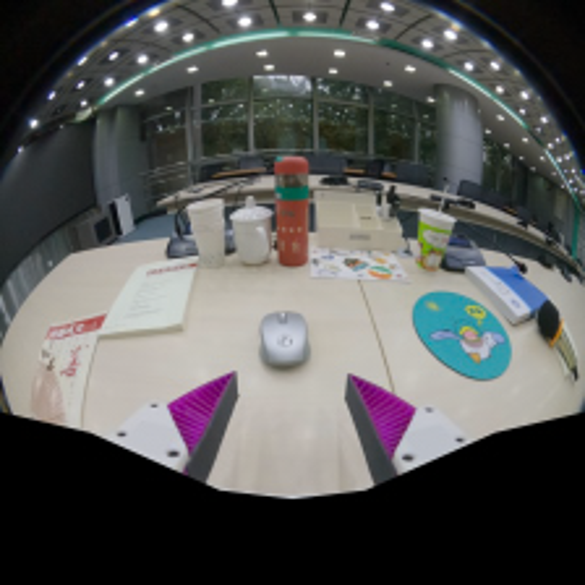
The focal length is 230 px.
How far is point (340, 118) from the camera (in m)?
3.904
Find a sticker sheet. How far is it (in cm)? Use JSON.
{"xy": [325, 262], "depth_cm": 49.7}
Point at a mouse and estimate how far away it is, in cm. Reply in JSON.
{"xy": [283, 332], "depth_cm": 27.8}
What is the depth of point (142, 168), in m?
3.781
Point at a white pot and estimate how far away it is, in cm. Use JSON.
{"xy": [252, 223], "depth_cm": 41.9}
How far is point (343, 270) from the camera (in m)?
0.467
